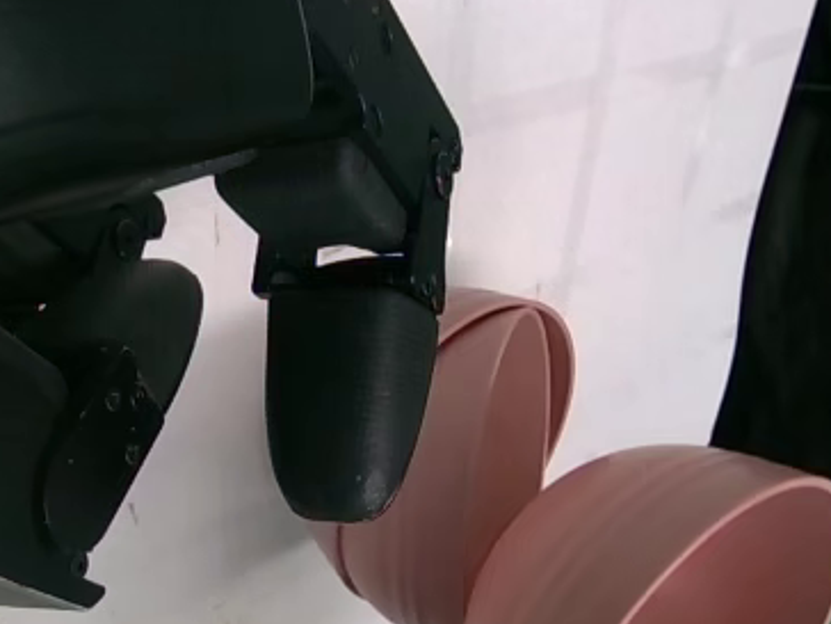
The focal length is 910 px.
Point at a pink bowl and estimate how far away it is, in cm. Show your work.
Pixel: (487, 357)
Endpoints: (378, 610), (529, 302)
Span in pixels = √((529 − 378)² + (610 − 302)²) = 343 px
True span ≈ 11.7 cm
Depth = focal length × true span ÷ span in pixels = 910 × 11.7 ÷ 343 = 31.0 cm
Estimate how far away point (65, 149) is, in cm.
7.1
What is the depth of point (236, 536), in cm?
35.1
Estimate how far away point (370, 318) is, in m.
0.138
